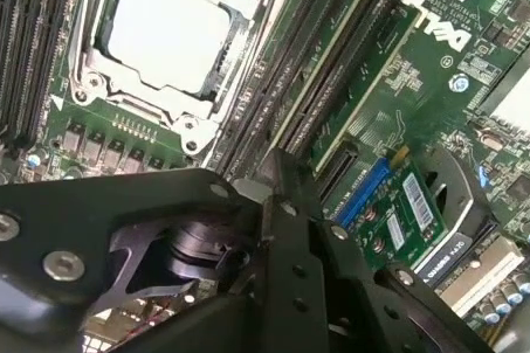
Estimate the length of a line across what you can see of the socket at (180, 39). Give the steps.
Physical size ≈ 8.1 cm
Opposite edges: (73, 21), (261, 53)
Size in pixels = √((261 − 73)² + (53 − 21)²) = 191 px
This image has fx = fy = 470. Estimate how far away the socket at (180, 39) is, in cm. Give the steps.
Distance = focal length × physical size ÷ size in pixels = 470 × 8.1 ÷ 191 = 19.9 cm
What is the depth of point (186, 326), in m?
0.079
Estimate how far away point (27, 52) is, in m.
0.204
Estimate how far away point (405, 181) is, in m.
0.196
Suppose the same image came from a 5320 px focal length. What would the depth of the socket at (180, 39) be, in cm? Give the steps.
Distance = focal length × physical size ÷ size in pixels = 5320 × 8.1 ÷ 191 = 225.6 cm
